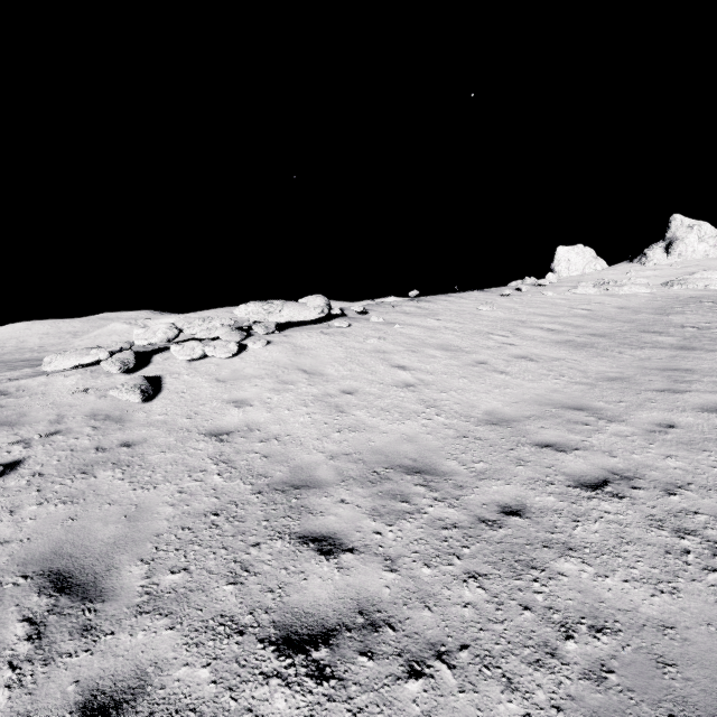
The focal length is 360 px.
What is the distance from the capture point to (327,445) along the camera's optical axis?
6.05 m

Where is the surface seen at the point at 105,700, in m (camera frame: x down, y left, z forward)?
(2.33, 1.72, 2.45)

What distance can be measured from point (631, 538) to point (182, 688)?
444 cm

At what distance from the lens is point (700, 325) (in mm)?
12727

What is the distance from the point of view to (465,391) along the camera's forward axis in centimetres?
819

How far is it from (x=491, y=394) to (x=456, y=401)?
0.97m

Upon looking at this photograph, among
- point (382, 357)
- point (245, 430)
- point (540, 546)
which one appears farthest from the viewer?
point (382, 357)

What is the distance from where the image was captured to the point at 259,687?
2.54 metres

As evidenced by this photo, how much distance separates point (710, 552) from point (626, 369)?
22.9ft

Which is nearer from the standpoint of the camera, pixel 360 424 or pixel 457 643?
pixel 457 643

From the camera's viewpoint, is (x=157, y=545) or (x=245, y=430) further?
(x=245, y=430)

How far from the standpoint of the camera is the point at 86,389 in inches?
316

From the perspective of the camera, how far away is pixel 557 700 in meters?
2.48

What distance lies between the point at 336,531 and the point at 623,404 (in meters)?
6.55

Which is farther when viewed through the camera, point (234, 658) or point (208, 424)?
point (208, 424)

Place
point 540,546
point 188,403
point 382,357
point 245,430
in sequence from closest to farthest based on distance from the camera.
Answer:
1. point 540,546
2. point 245,430
3. point 188,403
4. point 382,357

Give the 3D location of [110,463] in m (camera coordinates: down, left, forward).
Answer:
(1.57, 3.72, 5.37)

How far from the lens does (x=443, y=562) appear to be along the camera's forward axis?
3648 millimetres

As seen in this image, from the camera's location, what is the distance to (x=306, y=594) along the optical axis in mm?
3271

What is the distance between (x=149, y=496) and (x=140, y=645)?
7.05ft

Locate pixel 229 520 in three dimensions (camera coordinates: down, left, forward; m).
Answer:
(1.91, 1.53, 4.23)

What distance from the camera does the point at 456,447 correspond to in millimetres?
5938

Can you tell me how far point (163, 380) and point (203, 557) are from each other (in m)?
5.77
